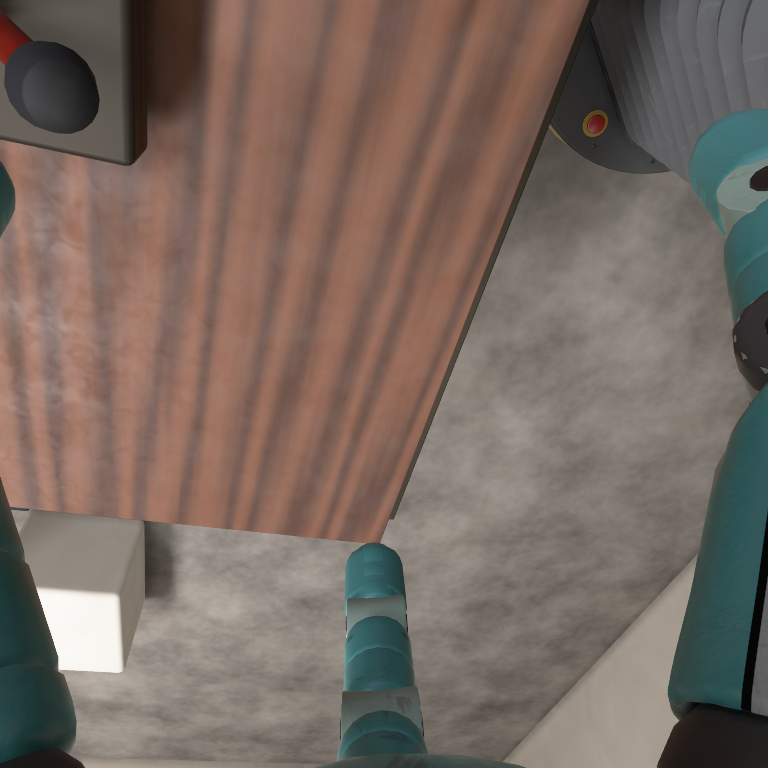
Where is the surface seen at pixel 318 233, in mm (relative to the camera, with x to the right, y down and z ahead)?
(-65, -150, 583)

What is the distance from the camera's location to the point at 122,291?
24.02 inches

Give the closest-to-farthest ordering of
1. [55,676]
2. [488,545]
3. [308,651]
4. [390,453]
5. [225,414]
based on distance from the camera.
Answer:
[55,676] < [225,414] < [390,453] < [488,545] < [308,651]

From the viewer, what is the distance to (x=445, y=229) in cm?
58.8

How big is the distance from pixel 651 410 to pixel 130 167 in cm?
179.7

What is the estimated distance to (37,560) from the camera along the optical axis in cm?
188.2

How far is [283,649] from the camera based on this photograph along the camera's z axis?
2.742 m

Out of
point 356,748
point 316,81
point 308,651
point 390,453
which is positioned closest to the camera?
point 356,748

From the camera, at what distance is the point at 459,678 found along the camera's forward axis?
3.030 metres

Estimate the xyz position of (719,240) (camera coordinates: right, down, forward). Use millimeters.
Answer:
(889, -380, 1545)

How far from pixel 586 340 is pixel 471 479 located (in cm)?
65.3

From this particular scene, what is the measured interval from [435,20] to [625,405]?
164.5 centimetres

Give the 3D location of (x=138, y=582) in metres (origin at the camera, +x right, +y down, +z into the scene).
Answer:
(-0.911, 0.737, 2.165)

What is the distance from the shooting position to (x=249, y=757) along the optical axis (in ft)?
11.535

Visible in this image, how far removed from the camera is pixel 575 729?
10.126 ft

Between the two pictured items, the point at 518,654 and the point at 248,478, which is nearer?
the point at 248,478

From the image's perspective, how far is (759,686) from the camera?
4.7 cm

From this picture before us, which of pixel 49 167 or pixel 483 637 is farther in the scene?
pixel 483 637

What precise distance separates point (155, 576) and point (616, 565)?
1900 mm

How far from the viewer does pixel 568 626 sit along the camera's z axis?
276.1 centimetres

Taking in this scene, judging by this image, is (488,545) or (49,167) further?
(488,545)

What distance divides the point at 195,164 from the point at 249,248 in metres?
0.092

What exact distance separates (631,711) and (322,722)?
1.640 metres
